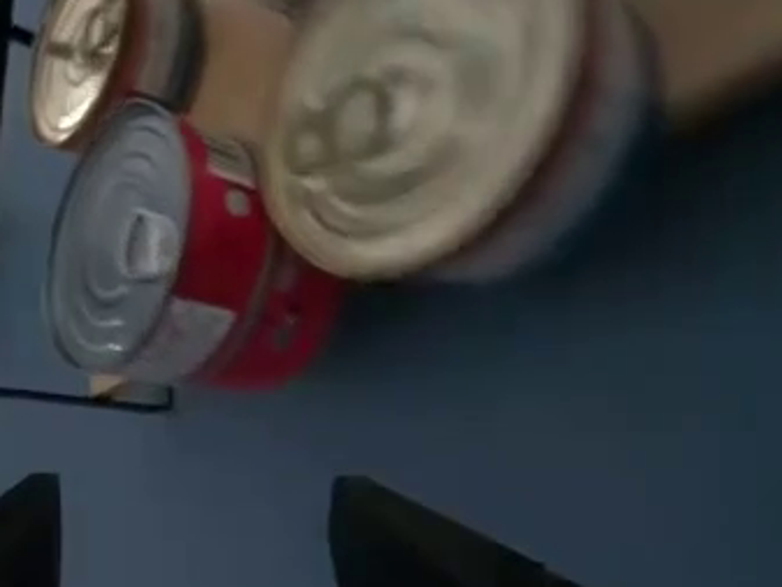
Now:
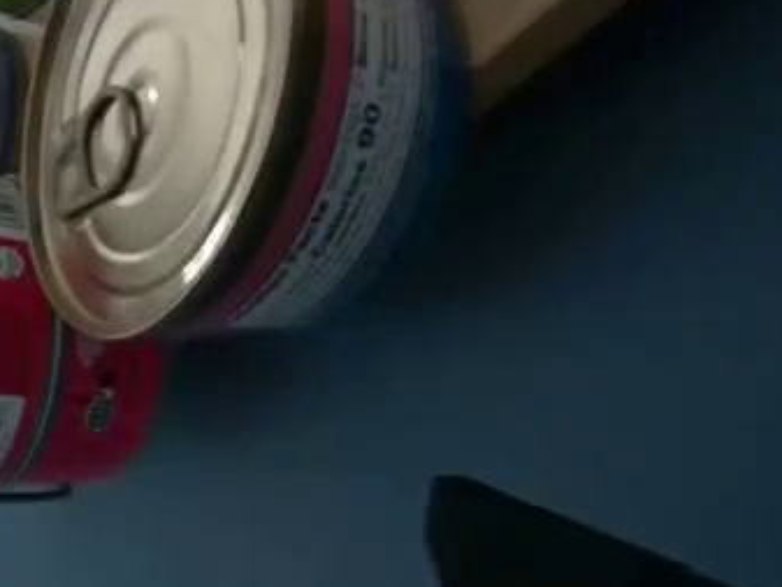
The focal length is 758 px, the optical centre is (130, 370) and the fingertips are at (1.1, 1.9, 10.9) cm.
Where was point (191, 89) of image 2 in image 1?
[443, 91]
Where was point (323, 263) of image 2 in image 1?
[531, 236]
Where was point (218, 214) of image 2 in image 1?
[461, 191]
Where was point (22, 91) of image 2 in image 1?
[201, 53]
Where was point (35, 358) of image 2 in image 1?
[249, 283]
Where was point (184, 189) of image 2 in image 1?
[423, 166]
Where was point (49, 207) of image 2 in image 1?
[283, 163]
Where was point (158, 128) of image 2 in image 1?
[409, 118]
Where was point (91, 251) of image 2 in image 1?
[324, 203]
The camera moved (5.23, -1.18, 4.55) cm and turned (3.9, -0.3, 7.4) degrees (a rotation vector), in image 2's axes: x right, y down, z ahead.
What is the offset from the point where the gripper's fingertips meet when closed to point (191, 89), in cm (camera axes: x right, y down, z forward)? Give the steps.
Match in image 1: (443, 91)
Lens distortion: small
With the camera's turn undone = (443, 91) rotated by (-3.9, 0.3, -7.4) degrees = (406, 111)
Parallax in x = 406 - 191 = 215 px
Pixels from centre = 406 - 130 = 276 px
Depth = (focal length * move right - pixels from centre * move ahead) / parallax = (758 * 5.23 - 276 * 4.55) / 215 = (3964.34 - 1255.8) / 215 = 2708.54 / 215 = 12.6 cm
Right of the camera = (x - centre x) * depth / focal length = (191 - 130) * 12.6 / 758 = 1.0 cm
Down from the camera = (y - centre y) * depth / focal length = (89 - 370) * 12.6 / 758 = -4.7 cm
From the fingertips = (right, down, depth) - fingertips = (1.0, -4.7, 12.6) - (1.1, 1.9, 10.9) = (-0.1, -6.6, 1.7) cm
Between the fingers? no
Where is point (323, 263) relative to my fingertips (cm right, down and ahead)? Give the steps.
Match in image 1: (531, 236)
Lens distortion: small
With the camera's turn undone = (531, 236) rotated by (-3.9, 0.3, -7.4) degrees = (514, 238)
Parallax in x = 514 - 323 = 191 px
Pixels from centre = 514 - 130 = 384 px
Depth = (focal length * move right - pixels from centre * move ahead) / parallax = (758 * 5.23 - 384 * 4.55) / 191 = (3964.34 - 1747.2) / 191 = 2217.14 / 191 = 11.6 cm
Right of the camera = (x - centre x) * depth / focal length = (323 - 130) * 11.6 / 758 = 3.0 cm
Down from the camera = (y - centre y) * depth / focal length = (263 - 370) * 11.6 / 758 = -1.6 cm
From the fingertips = (right, down, depth) - fingertips = (3.0, -1.6, 11.6) - (1.1, 1.9, 10.9) = (1.9, -3.5, 0.7) cm
Between the fingers? no
